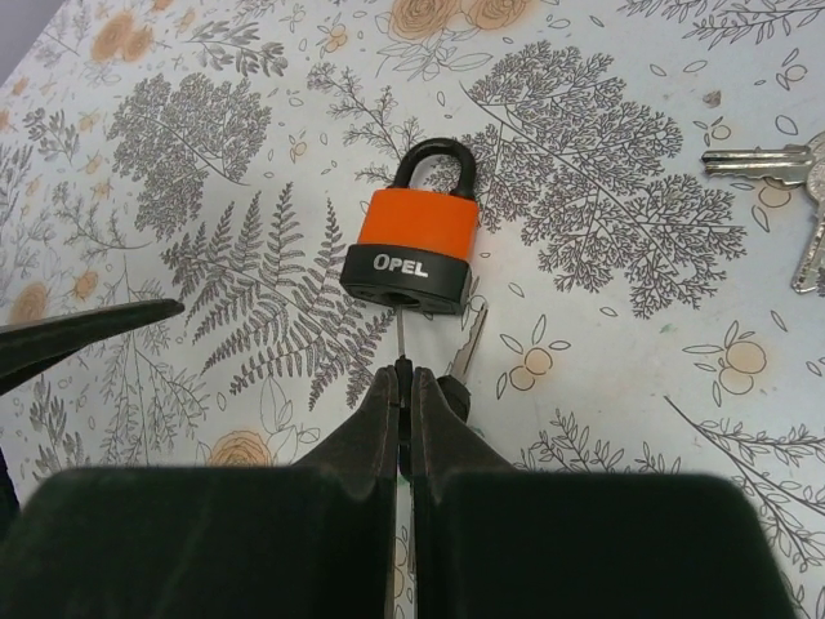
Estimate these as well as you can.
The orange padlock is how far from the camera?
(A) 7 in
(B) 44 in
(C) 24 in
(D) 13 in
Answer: A
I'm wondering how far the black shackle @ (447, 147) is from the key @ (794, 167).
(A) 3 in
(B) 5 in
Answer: B
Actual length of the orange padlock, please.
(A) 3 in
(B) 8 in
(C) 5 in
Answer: A
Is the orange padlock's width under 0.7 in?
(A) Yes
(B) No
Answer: B
